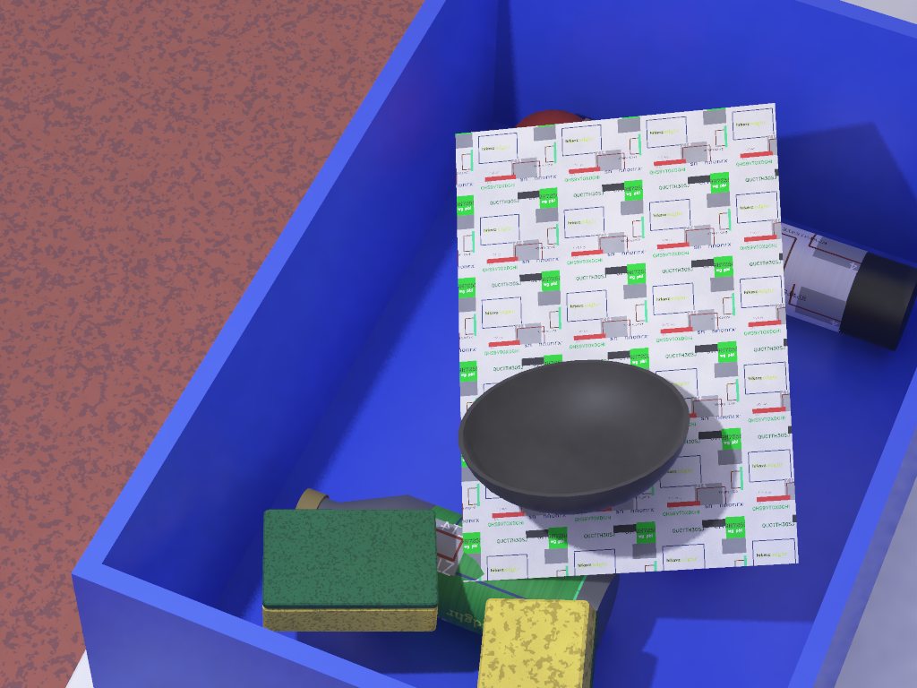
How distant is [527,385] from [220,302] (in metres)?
1.106

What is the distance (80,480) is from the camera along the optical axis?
2.518 m

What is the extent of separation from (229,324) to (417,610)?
20.8 cm

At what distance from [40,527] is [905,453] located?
1.226m

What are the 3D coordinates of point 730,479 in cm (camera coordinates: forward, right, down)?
(156.2, 16.8, 8.4)

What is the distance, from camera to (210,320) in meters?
2.641

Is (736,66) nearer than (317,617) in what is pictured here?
No

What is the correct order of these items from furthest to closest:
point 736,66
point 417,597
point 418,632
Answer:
point 736,66
point 418,632
point 417,597

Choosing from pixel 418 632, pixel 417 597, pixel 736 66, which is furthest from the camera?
pixel 736 66

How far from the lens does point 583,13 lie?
177.1 centimetres

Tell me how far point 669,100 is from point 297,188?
1004 mm

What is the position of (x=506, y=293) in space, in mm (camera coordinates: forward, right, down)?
(1626, 31, -33)

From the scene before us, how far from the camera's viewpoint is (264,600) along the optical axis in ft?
4.997

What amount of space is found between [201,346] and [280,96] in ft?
1.172

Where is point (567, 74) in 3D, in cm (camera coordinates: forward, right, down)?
(182.5, 7.9, -19.5)

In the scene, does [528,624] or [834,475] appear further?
[834,475]

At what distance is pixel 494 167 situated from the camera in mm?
1649

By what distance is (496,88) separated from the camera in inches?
73.56

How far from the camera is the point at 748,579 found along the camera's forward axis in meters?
1.661

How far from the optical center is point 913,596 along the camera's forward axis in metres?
1.659

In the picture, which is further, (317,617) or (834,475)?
(834,475)

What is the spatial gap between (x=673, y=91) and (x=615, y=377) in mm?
292

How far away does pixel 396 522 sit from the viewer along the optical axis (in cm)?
156.2
